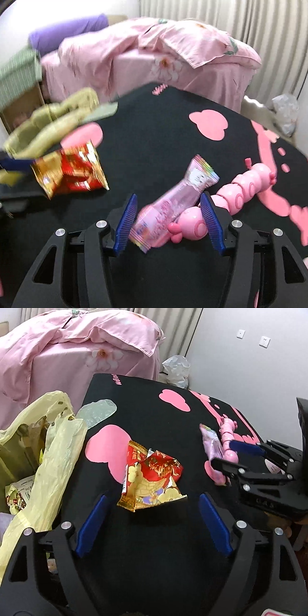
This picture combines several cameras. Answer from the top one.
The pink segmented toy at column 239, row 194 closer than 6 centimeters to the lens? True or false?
False
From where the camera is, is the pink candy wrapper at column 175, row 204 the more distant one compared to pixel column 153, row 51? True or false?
False
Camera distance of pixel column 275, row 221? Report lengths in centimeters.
12.6
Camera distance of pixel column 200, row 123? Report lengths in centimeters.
23.9
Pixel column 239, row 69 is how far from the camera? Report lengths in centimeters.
36.2
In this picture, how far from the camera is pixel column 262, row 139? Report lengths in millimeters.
229
